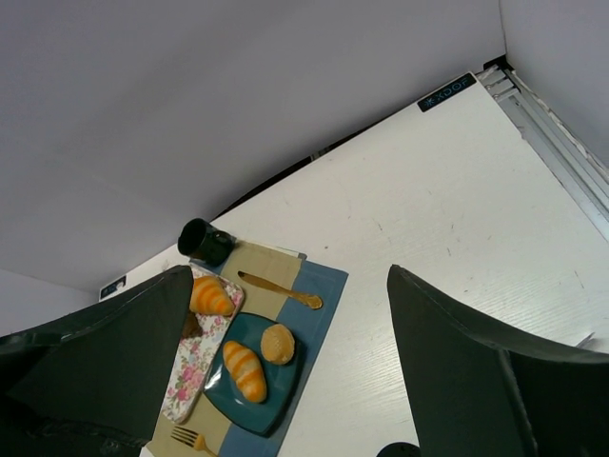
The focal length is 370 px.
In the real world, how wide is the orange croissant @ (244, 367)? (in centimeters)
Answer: Something like 5.5 cm.
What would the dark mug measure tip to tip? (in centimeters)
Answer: close to 11.8 cm
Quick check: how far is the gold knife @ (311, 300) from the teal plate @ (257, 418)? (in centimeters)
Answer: Roughly 22.2 cm.
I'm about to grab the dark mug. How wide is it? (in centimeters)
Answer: Around 7.8 cm, I'd say.
